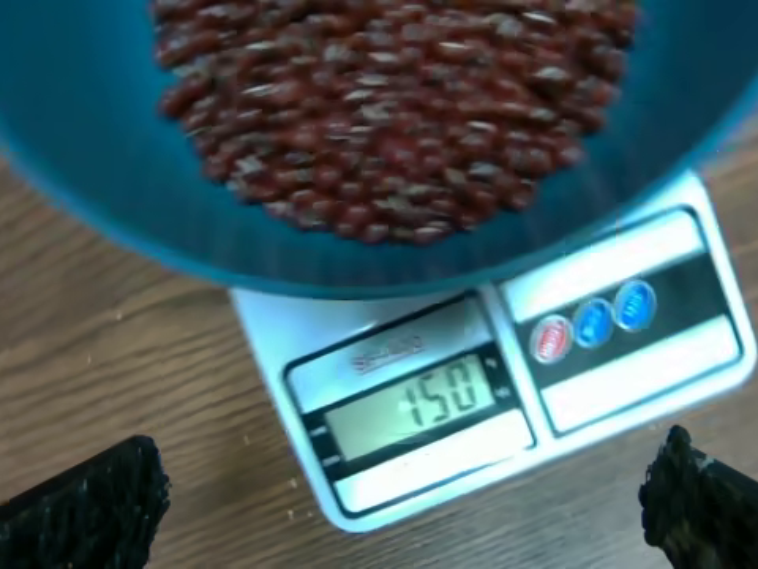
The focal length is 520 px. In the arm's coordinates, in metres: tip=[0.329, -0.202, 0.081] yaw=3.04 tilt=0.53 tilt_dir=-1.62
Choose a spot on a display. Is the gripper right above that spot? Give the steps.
Display: at (422, 400)
Going straight down, the gripper lands at: (418, 406)
Gap right in the picture: about 0.001 m
Gap up in the picture: about 0.002 m
Picture right, in the arm's axes = (cos(yaw), sin(yaw)) = (cos(3.04), sin(3.04)) = (-0.995, 0.101)
Picture up, in the arm's axes = (-sin(yaw), cos(yaw)) = (-0.101, -0.995)
Move = gap right * picture right + gap up * picture up = 0.001 * (-0.995, 0.101) + 0.002 * (-0.101, -0.995) = (-0.001, -0.002) m
New position = tip + move = (0.329, -0.202) + (-0.001, -0.002) = (0.328, -0.204) m
Length of the move = sqrt((-0.001)^2 + (-0.002)^2) = 0.002 m
Lined up (within 0.02 m)? 0.002 < 0.02, so yes
